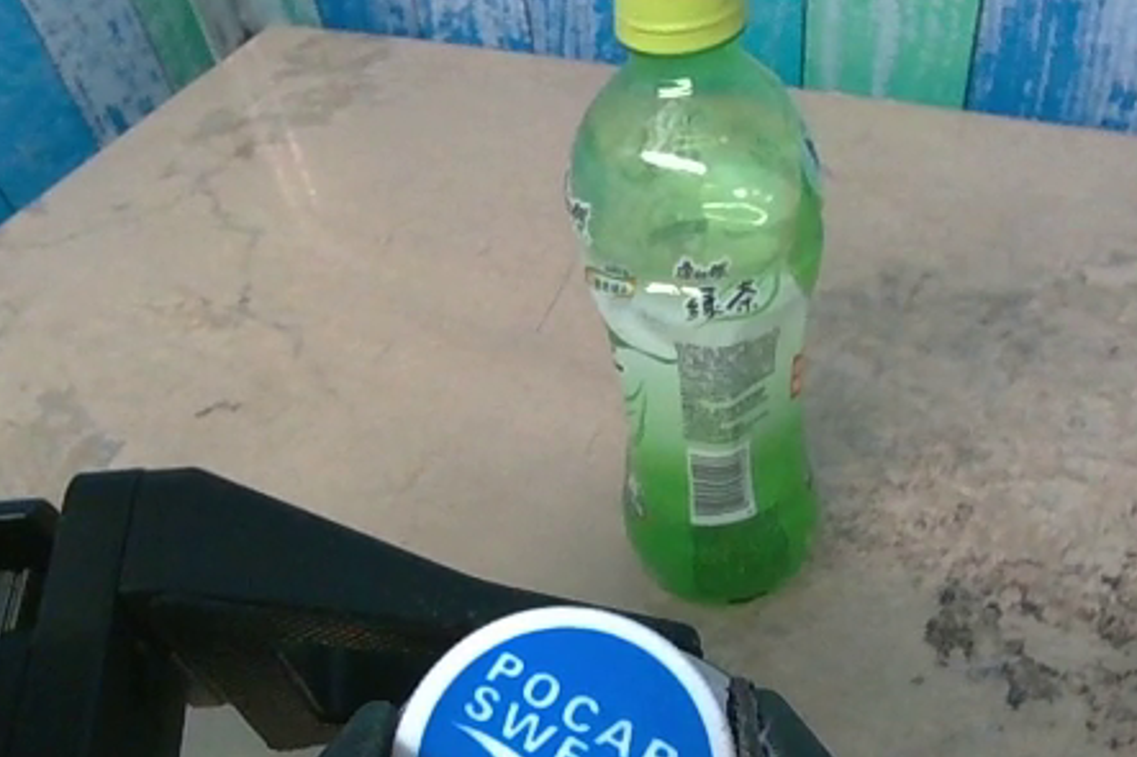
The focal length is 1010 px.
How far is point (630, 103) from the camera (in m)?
0.240
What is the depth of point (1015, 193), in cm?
48.8
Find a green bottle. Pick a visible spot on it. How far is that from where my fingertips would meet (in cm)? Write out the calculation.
Where the fingertips would meet: pixel (570, 750), depth ≈ 9.6 cm
Green bottle: pixel (694, 183), depth ≈ 23.8 cm
Forward = object depth - fingertip depth = 23.8 - 9.6 = 14.2 cm
Right of the fingertips ≈ 3.1 cm
Down from the fingertips ≈ -8.5 cm
Total distance = sqrt(forward^2 + right^2 + down^2) = sqrt(14.2^2 + 3.1^2 + (-8.5)^2) = 16.8 cm
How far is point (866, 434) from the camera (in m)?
0.400
